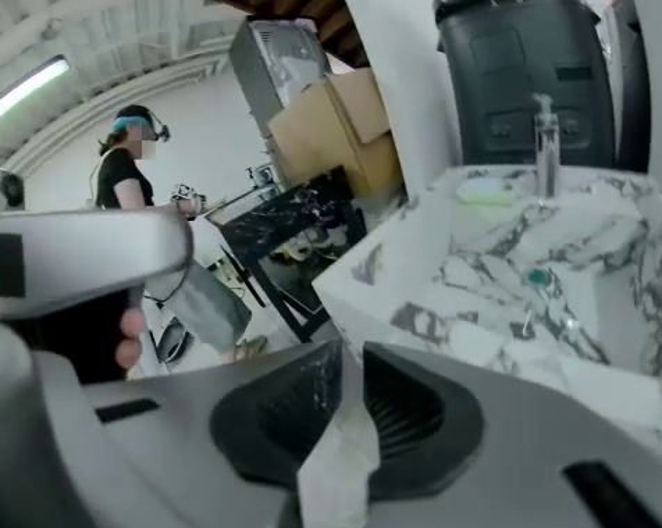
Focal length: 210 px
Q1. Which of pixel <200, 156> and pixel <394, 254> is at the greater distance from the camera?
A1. pixel <200, 156>

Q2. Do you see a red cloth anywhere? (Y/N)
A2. N

